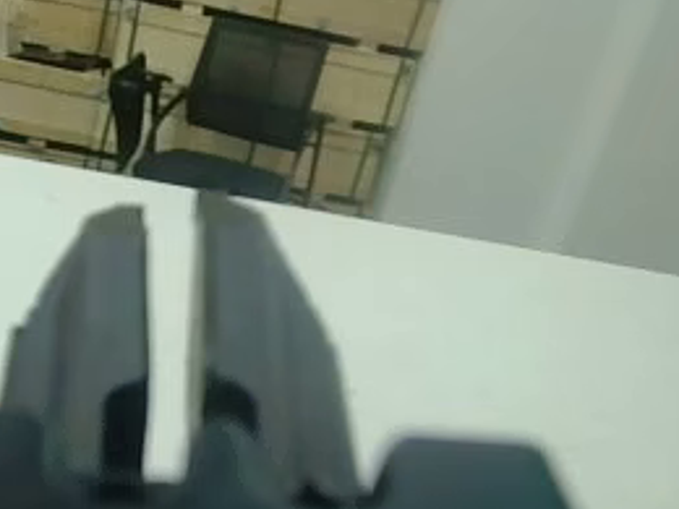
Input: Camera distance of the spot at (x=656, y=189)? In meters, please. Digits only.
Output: 2.89
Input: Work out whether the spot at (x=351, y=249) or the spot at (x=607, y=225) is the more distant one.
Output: spot at (x=607, y=225)
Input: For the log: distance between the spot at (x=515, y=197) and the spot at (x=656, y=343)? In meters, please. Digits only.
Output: 2.31
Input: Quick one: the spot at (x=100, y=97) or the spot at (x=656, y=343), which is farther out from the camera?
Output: spot at (x=100, y=97)
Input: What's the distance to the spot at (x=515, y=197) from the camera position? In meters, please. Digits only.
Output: 2.86
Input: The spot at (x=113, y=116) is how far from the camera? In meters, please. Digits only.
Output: 2.41
